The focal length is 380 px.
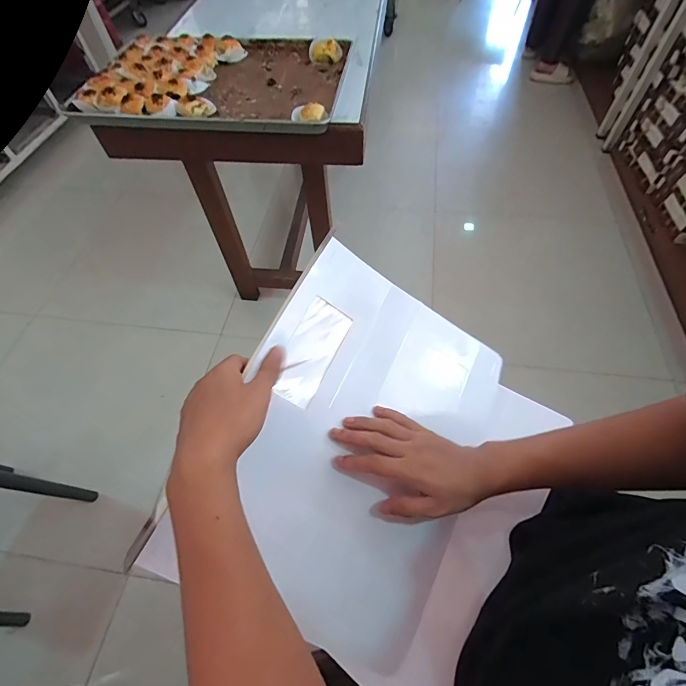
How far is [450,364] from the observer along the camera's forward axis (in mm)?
545

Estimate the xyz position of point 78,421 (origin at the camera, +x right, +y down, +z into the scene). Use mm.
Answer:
(-863, 256, 1235)

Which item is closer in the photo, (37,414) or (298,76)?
(298,76)

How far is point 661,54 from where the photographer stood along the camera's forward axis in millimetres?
1614

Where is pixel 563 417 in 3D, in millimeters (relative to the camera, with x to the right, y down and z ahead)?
(289, 98, 496)

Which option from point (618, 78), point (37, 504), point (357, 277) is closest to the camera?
point (357, 277)

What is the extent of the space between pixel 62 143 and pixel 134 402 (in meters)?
1.469

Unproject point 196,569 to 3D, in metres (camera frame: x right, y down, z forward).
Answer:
(-0.090, 0.140, 0.233)

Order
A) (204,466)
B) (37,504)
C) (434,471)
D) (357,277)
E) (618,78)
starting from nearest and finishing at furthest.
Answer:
(204,466) → (434,471) → (357,277) → (37,504) → (618,78)

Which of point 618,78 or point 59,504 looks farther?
point 618,78

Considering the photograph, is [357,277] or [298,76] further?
[298,76]

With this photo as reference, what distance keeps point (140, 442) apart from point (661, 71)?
2569 mm

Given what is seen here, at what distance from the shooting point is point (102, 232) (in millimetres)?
2183

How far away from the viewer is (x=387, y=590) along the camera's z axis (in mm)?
387

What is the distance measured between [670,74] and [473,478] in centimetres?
213.1

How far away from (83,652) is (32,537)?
362 millimetres

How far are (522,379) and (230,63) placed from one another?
1.406 meters

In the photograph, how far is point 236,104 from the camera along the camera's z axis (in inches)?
34.07

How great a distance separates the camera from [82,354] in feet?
4.315

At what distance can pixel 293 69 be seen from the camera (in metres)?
0.949

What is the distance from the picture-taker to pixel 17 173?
6.060ft

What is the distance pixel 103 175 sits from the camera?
2.016m

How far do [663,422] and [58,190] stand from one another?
2566 millimetres
